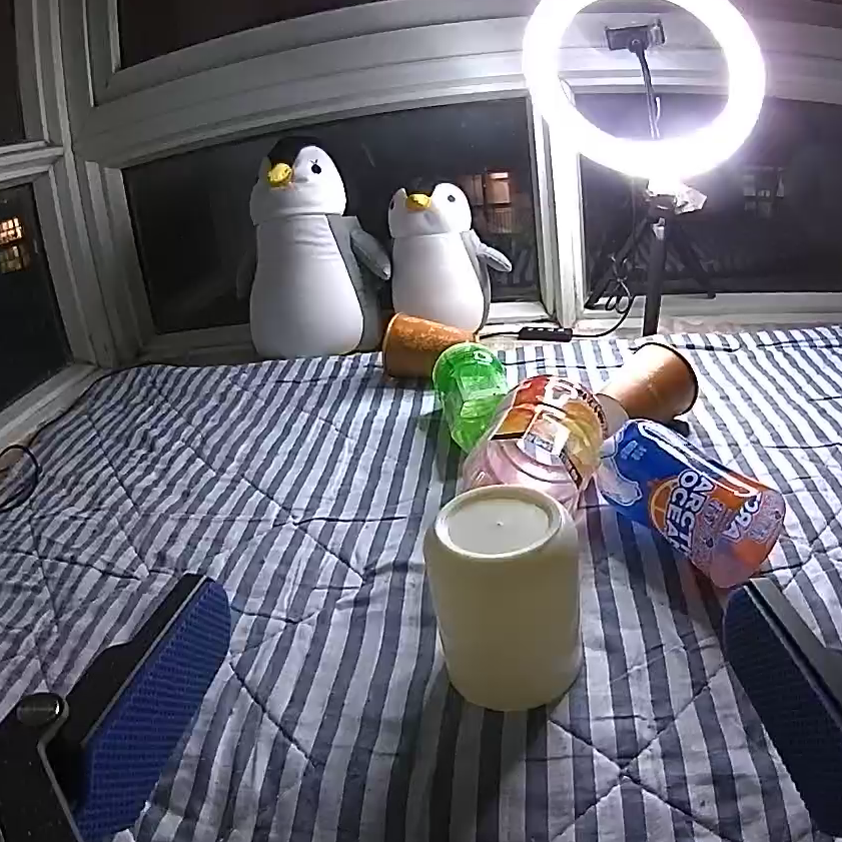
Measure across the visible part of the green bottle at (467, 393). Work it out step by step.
True span ≈ 6.1 cm
Endpoints: (441, 404), (507, 379)
Span in the image = √((507 - 441)² + (404 - 379)²) = 71 px
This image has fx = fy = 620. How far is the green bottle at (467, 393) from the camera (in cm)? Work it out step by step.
Distance from the camera = focal length · true span / span in the image = 620 · 6.1 / 71 = 53.3 cm
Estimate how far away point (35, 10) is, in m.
0.621
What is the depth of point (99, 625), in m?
0.348
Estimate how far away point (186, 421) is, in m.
0.644
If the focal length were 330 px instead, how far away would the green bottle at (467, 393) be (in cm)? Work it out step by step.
Distance from the camera = focal length · true span / span in the image = 330 · 6.1 / 71 = 28.4 cm
